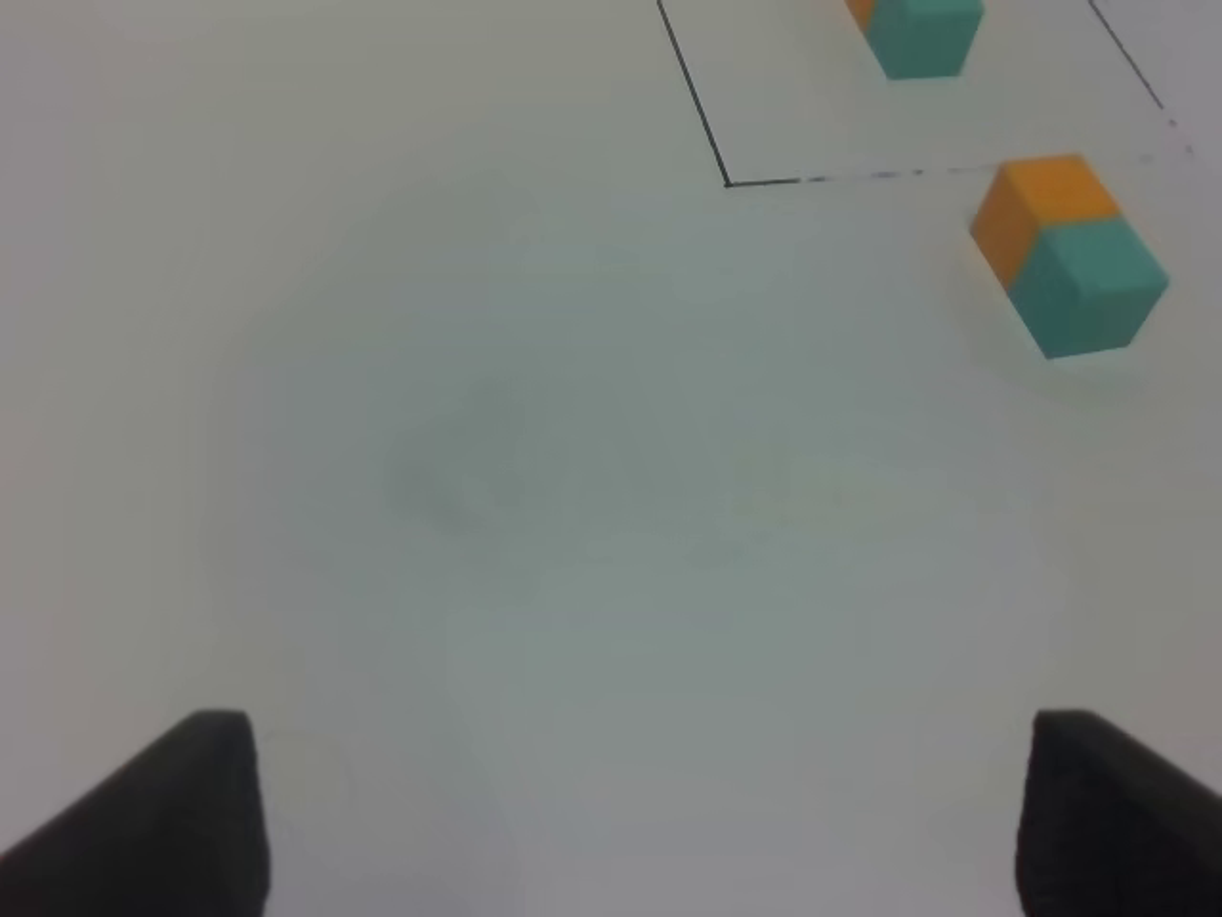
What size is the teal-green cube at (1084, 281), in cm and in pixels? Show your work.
True span: about 6.1 cm
Edges: (1051, 227), (1124, 346)
Span in the image = sqrt((1124 - 1051)^2 + (346 - 227)^2) = 140 px
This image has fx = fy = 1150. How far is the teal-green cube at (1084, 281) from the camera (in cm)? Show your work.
Depth = focal length * true span / span in the image = 1150 * 6.1 / 140 = 50.1 cm
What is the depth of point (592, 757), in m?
0.36
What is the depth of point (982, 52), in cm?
61.4
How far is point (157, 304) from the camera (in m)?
0.46
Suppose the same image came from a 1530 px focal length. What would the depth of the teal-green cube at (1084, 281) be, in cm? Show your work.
Depth = focal length * true span / span in the image = 1530 * 6.1 / 140 = 66.7 cm
